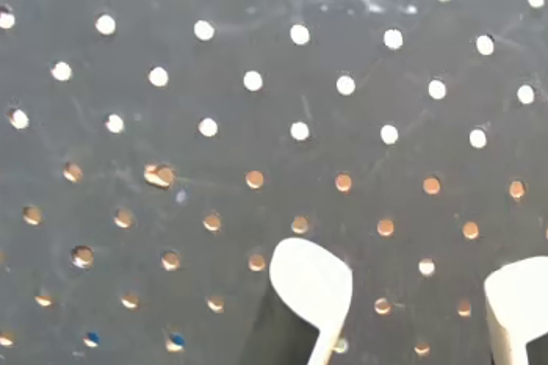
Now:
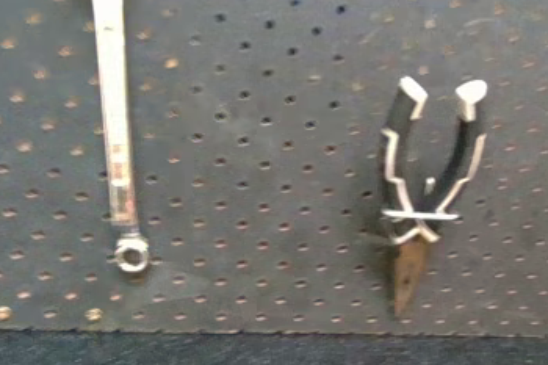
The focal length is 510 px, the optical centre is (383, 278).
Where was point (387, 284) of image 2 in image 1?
out of view
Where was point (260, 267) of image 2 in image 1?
out of view
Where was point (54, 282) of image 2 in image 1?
out of view
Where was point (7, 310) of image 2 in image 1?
out of view
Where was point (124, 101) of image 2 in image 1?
out of view
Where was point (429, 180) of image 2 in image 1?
out of view
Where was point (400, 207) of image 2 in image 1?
out of view
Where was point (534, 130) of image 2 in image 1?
out of view
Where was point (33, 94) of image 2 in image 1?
out of view
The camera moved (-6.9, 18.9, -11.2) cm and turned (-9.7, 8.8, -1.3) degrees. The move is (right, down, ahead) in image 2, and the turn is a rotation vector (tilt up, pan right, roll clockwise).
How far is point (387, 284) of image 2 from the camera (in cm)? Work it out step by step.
Same point in image 1: out of view, so can't triangulate
Depth by eye ≈ 35.6 cm
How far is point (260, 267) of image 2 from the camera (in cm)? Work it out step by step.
Same point in image 1: out of view, so can't triangulate
Depth by eye ≈ 33.3 cm
